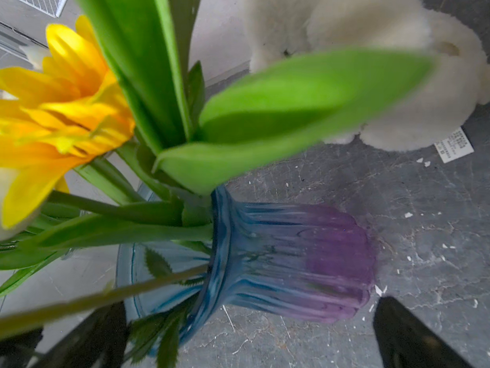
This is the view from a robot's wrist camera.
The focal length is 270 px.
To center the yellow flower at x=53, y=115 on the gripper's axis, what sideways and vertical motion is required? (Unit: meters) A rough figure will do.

Left: 0.06 meters and up: 0.06 meters

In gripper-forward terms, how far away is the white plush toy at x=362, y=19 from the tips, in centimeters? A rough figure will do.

Approx. 10 centimeters

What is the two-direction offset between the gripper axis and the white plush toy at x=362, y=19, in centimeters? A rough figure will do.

Right: 6 centimeters and up: 8 centimeters

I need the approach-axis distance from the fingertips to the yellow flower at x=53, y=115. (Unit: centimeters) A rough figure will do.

Approx. 1 centimeter

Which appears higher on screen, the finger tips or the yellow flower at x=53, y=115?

The yellow flower at x=53, y=115

